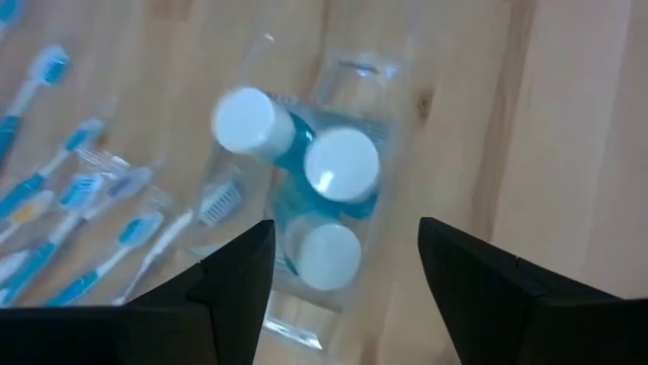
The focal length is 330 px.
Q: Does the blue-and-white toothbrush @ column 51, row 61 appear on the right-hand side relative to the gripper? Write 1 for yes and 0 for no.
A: 0
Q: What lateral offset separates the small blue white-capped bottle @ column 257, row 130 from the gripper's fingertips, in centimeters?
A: Something like 3.3 centimeters to the left.
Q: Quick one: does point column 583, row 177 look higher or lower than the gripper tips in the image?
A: In the image, point column 583, row 177 appears higher than the gripper tips.
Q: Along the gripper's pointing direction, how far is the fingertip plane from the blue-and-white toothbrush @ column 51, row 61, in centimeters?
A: About 17.7 centimeters, forward only.
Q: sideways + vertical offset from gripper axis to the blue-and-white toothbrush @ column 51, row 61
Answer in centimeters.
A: You'd move 22.4 centimeters to the left and 5.2 centimeters up.
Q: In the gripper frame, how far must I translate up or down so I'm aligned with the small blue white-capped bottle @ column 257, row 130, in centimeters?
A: It's 3.1 centimeters up in the gripper's frame.
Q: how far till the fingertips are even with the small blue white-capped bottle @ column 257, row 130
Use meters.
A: 0.018 meters ahead.
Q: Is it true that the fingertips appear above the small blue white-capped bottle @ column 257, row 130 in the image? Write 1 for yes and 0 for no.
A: 0.
